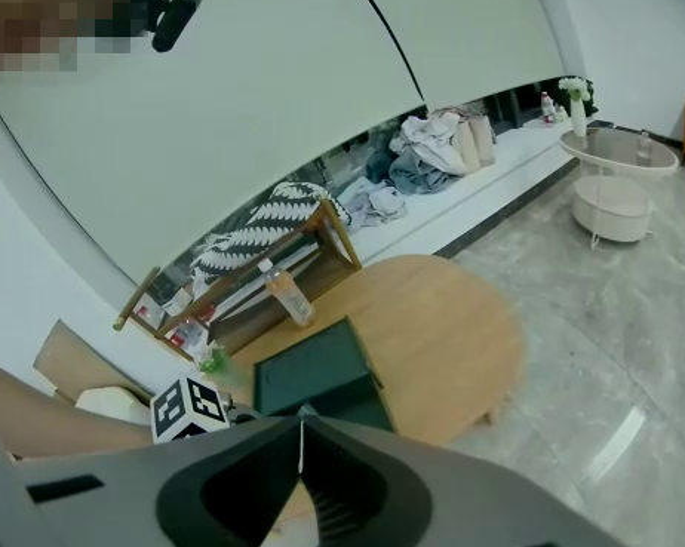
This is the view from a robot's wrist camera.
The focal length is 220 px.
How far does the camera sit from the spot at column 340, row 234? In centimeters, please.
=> That's 67.5 cm.
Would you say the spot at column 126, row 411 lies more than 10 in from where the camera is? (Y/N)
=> Y
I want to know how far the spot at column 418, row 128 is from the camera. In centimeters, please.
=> It's 103.3 cm away.
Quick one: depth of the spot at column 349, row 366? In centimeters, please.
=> Depth: 37.3 cm.
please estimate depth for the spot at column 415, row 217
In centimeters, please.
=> It's roughly 106.2 cm from the lens.
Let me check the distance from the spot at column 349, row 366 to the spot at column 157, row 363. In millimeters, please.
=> Looks like 1144 mm.
